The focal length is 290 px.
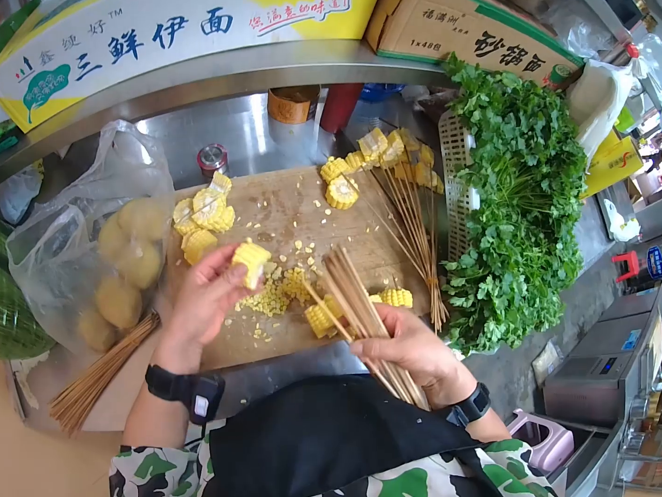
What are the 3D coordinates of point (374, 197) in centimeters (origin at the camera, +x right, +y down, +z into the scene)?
(8.7, -10.3, 56.7)

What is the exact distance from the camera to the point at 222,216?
1.455 ft

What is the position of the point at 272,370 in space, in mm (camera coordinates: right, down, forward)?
(-105, 217, 471)

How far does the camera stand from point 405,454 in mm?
176

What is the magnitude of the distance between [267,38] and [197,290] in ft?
1.05

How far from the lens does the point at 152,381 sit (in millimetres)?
253

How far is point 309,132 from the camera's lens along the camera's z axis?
0.65 m

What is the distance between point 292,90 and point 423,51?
1.170ft

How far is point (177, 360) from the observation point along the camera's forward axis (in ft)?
0.87

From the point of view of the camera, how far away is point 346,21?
0.30 metres

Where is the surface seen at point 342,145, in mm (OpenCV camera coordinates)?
(27, -242, 648)

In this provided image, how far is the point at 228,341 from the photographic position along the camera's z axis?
0.44 metres

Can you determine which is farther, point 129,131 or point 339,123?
point 339,123

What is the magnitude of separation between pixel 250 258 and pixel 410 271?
0.34 meters

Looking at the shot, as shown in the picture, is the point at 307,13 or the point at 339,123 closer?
the point at 307,13

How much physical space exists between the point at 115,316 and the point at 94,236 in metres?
0.17

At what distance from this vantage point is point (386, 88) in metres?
0.70

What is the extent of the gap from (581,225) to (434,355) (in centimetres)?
130.7

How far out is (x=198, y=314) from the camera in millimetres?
284

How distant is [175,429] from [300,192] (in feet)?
1.46
